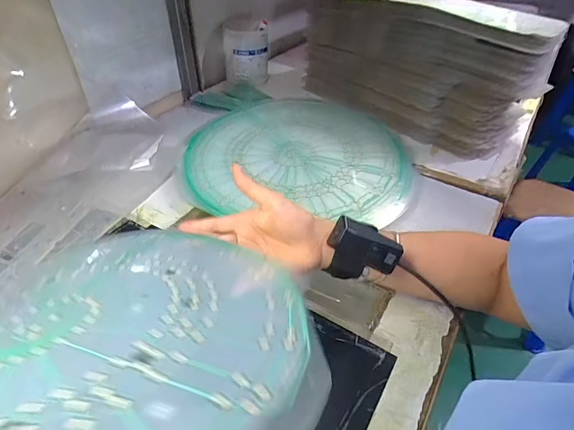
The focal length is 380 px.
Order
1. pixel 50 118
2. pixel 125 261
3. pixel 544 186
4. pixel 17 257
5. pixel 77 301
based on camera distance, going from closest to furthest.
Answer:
pixel 77 301
pixel 125 261
pixel 17 257
pixel 50 118
pixel 544 186

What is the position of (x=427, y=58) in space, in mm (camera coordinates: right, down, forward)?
(240, -267, 639)

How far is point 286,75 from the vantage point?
93.4cm

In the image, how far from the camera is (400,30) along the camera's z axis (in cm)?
64.3

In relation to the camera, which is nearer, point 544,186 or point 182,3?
point 182,3

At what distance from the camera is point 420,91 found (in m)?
0.683

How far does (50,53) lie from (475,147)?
26.57 inches

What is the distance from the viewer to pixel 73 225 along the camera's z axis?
0.521m

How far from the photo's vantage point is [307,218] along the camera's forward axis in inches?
15.29

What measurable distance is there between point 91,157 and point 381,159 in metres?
0.476

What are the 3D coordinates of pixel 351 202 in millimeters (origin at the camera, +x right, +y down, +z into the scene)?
(92, -18, 535)

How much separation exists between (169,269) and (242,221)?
0.381ft

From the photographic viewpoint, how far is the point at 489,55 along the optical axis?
546 millimetres

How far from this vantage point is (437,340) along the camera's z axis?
1.290 feet

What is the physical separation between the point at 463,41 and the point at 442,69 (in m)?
0.060

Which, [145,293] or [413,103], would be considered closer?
[145,293]

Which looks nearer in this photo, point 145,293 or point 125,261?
point 145,293

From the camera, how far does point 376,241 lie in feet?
1.145

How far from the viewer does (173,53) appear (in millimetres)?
740

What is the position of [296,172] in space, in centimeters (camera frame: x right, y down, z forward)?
(1.5, -6.7, 59.6)

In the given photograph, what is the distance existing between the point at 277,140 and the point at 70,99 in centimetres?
34.1

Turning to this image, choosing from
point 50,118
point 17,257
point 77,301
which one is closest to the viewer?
point 77,301

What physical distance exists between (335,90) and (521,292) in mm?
599
